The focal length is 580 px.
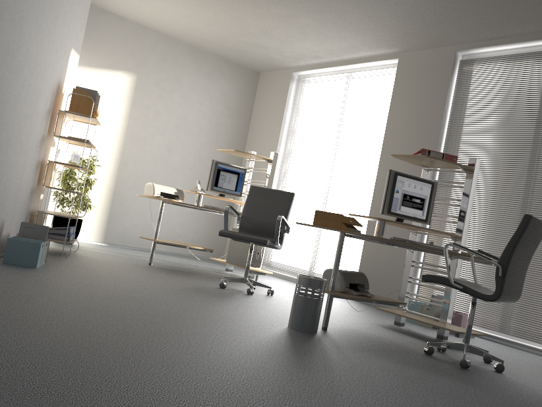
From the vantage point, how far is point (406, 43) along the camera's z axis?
6.60m

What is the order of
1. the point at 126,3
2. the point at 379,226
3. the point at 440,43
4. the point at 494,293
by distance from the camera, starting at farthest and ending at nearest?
the point at 126,3
the point at 440,43
the point at 379,226
the point at 494,293

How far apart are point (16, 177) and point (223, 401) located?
11.3 feet

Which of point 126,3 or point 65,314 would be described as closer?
point 65,314

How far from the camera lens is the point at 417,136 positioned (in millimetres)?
6538

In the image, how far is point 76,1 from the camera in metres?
5.86

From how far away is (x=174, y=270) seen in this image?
6.29 m

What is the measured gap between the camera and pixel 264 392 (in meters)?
2.34

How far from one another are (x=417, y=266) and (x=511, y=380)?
67.5 inches

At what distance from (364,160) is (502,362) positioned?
3.75 meters

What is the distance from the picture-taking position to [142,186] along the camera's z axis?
8.14 metres

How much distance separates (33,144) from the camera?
17.2ft

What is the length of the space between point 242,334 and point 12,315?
1.26 metres

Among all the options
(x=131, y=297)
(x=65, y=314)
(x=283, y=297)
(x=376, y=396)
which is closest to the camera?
(x=376, y=396)

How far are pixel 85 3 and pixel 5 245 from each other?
9.45 feet

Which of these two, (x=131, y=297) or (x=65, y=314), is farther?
(x=131, y=297)

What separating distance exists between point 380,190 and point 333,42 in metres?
1.89

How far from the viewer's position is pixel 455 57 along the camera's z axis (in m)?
6.35

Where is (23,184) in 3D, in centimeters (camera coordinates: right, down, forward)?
(-215, -17, 516)

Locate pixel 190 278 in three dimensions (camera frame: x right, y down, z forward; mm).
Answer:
(-810, 749, 5894)

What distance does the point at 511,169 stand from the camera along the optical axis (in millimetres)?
5654

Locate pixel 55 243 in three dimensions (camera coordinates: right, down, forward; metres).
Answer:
(-2.49, 0.46, 6.86)

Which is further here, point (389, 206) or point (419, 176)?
point (419, 176)
